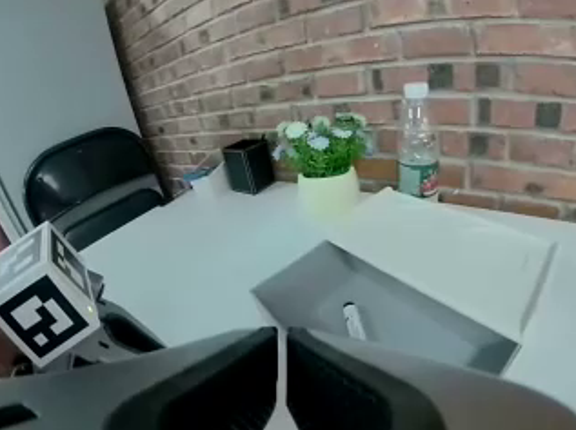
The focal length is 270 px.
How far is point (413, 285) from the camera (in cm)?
24.2
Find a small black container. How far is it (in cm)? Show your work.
Pixel: (246, 160)
Opposite edges: (227, 170), (272, 162)
Apparent span = sqrt((272 - 227)^2 + (170 - 162)^2) = 46 px
Physical span ≈ 11.3 cm
Depth = focal length * physical span / apparent span = 270 * 11.3 / 46 = 66.3 cm
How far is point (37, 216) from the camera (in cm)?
64.0
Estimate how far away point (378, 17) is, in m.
0.410
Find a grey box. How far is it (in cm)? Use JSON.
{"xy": [307, 294], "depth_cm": 33.5}
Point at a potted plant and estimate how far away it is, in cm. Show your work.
Pixel: (327, 160)
Opposite edges: (317, 117), (327, 215)
Apparent span = sqrt((327 - 317)^2 + (215 - 117)^2) = 99 px
Physical span ≈ 18.7 cm
Depth = focal length * physical span / apparent span = 270 * 18.7 / 99 = 51.0 cm
